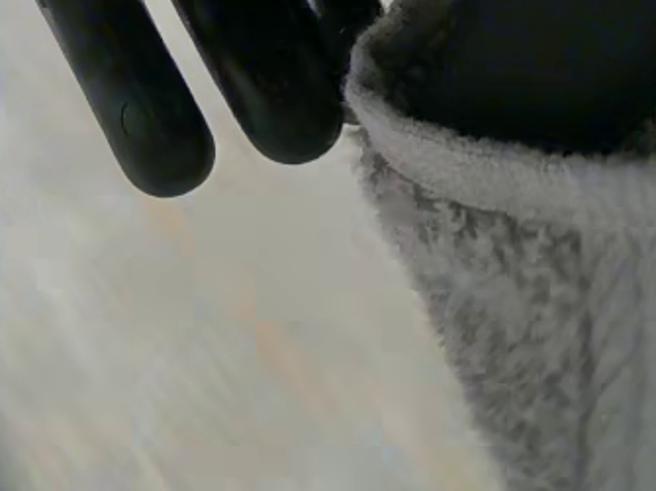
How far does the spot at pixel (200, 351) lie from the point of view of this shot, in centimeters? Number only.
55.9
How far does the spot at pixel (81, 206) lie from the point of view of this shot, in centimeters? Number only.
61.7
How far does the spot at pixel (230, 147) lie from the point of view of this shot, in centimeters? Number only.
59.2
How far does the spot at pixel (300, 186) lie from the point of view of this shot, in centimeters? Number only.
56.6
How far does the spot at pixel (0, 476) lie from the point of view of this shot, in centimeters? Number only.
58.0
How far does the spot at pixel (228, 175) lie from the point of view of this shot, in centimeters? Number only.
58.5
